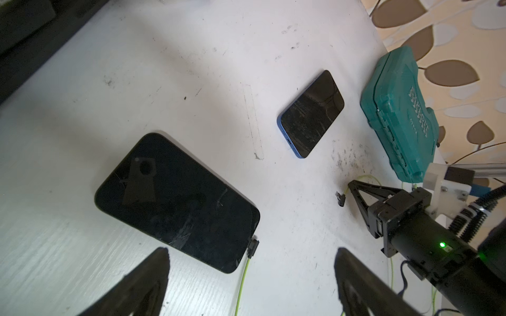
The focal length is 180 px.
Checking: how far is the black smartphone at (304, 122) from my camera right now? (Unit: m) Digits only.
0.260

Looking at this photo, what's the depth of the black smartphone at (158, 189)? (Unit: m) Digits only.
0.158

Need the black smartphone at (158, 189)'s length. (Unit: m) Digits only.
0.145

